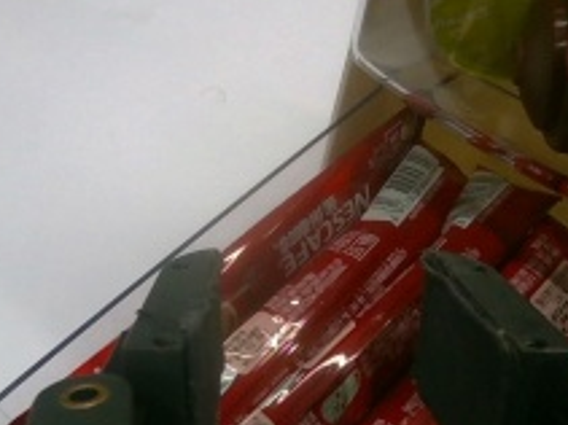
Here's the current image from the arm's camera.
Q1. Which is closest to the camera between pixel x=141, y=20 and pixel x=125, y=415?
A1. Pixel x=125, y=415, I think.

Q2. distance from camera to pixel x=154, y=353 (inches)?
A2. It's roughly 2.8 inches from the lens.

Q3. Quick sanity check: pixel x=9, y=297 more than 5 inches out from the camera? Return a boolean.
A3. true

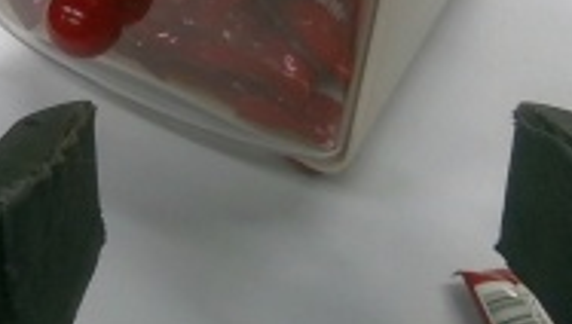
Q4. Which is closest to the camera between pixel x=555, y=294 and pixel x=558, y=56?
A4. Pixel x=555, y=294, I think.

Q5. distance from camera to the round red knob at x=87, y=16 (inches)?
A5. It's roughly 5.5 inches from the lens.

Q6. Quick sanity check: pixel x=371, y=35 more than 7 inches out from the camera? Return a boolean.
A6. false

